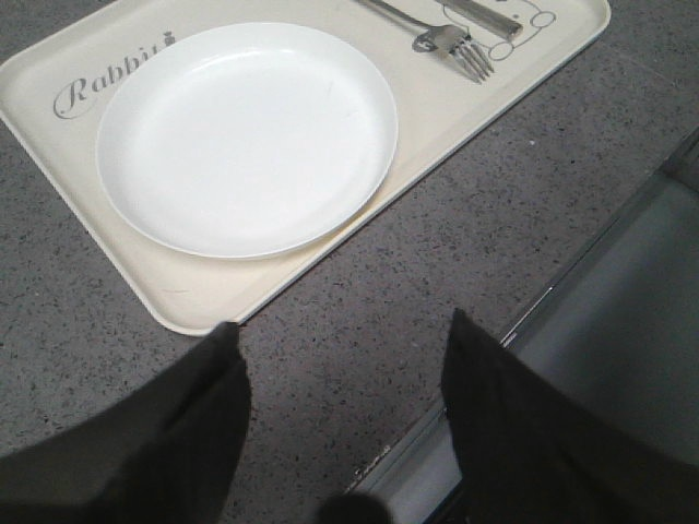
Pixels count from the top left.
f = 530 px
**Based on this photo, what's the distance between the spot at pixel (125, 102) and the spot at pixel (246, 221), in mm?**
120

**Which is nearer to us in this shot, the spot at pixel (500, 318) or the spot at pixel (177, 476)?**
spot at pixel (177, 476)

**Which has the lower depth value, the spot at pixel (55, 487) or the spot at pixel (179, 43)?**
spot at pixel (55, 487)

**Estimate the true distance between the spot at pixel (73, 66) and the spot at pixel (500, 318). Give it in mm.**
343

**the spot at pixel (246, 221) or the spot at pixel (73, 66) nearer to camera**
spot at pixel (246, 221)

